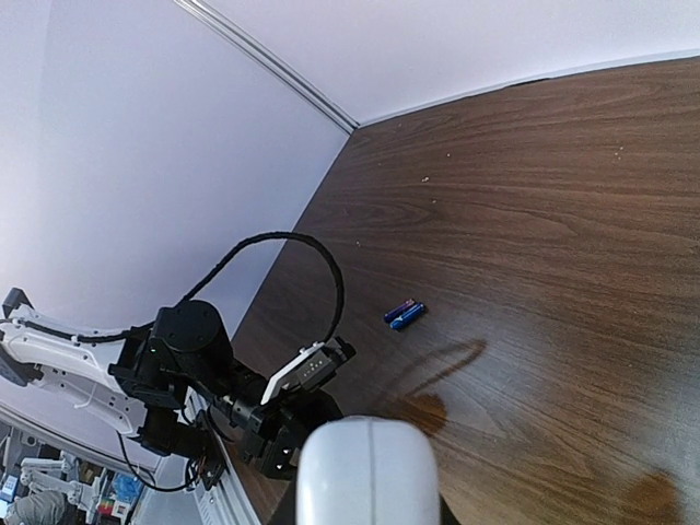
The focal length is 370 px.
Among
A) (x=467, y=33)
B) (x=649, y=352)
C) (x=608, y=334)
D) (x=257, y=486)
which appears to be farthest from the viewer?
(x=467, y=33)

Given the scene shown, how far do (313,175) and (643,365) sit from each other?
0.790 metres

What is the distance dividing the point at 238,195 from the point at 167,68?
0.337 meters

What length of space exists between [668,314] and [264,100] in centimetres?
84.5

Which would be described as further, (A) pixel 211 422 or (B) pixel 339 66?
(B) pixel 339 66

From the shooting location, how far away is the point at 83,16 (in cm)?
53.5

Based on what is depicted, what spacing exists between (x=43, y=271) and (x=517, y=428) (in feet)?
2.763

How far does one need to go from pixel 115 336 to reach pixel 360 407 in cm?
28.3

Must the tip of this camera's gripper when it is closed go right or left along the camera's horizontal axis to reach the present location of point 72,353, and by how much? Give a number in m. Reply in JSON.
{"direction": "left", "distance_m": 0.314}

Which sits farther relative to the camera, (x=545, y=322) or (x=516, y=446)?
(x=545, y=322)

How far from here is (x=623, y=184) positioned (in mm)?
272

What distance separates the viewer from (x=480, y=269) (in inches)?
14.22

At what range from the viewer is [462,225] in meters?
0.414

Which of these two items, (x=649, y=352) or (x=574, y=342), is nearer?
(x=649, y=352)

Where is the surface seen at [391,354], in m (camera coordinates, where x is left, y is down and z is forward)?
(-0.039, 0.103, 0.394)

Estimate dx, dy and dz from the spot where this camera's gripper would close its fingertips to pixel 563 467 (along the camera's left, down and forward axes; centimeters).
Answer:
(-14.5, 9.1, 11.2)

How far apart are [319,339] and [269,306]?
0.693ft

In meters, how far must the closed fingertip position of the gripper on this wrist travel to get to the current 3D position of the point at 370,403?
0.305

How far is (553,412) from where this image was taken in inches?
9.19

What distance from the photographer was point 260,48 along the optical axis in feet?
2.466

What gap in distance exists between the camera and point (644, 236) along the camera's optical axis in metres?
0.238

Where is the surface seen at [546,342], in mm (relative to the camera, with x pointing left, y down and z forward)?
(-154, 67, 268)

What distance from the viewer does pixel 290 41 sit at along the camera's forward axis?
68.8cm

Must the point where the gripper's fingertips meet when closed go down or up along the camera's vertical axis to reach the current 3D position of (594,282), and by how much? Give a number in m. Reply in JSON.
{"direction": "up", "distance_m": 0.036}

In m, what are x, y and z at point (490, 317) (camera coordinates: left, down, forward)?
(-0.124, 0.053, 0.323)

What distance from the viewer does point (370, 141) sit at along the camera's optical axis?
0.741 m

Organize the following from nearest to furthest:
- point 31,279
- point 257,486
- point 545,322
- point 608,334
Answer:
point 608,334 < point 545,322 < point 257,486 < point 31,279
